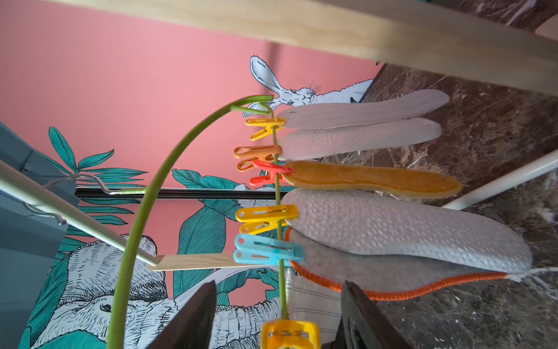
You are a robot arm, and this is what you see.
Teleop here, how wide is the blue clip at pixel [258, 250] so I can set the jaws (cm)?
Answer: 2.2cm
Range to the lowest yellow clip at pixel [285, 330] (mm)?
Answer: 125mm
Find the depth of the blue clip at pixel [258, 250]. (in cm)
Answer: 14.9cm
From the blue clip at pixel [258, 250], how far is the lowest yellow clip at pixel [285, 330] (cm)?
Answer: 5.0cm
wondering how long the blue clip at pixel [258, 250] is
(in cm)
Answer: 5.4cm
